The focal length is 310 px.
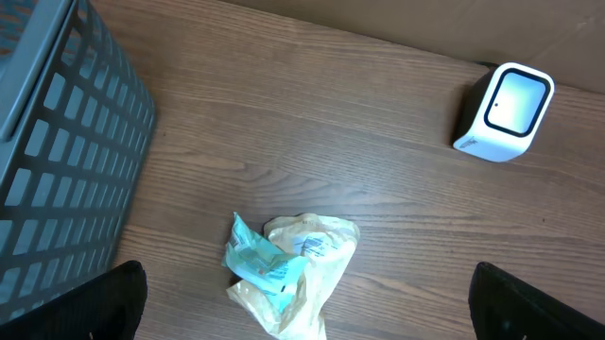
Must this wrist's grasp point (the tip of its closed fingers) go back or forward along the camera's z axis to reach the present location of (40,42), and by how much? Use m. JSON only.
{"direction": "forward", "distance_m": 0.110}

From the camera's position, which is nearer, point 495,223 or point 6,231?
point 6,231

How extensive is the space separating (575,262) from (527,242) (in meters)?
0.082

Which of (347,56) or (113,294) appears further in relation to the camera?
(347,56)

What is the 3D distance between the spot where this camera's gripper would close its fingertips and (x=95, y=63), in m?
0.285

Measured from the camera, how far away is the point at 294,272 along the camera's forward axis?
0.375 metres

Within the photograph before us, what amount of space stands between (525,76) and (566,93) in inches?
6.98

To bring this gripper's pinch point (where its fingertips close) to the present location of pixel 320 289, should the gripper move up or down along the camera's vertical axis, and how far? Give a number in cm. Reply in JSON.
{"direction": "down", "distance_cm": 11.8}

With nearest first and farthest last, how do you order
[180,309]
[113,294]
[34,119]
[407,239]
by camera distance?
[113,294] → [34,119] → [180,309] → [407,239]

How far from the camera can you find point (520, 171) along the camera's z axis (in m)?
0.491

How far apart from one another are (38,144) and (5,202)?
0.044m

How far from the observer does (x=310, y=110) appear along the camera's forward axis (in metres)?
0.481

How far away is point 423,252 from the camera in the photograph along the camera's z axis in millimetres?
460

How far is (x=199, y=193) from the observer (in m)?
0.450

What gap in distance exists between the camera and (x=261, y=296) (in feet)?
1.251

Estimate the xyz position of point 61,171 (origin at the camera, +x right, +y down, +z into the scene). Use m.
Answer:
(-0.206, 0.000, 0.258)

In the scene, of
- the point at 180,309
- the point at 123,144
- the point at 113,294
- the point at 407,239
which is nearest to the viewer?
the point at 113,294

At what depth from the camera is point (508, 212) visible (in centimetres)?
47.9

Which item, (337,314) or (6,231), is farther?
(337,314)

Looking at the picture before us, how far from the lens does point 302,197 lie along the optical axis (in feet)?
1.508

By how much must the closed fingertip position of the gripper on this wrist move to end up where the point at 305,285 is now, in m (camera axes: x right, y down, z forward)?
(0.003, 0.112, 0.293)

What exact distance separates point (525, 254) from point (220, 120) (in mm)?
514

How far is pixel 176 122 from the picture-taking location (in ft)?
1.521

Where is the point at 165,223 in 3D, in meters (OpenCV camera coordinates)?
(-0.199, 0.075, 0.440)

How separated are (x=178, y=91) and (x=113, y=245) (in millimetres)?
239

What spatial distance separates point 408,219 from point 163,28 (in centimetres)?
48.7

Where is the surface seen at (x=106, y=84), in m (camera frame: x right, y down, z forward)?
(-0.192, -0.084, 0.295)
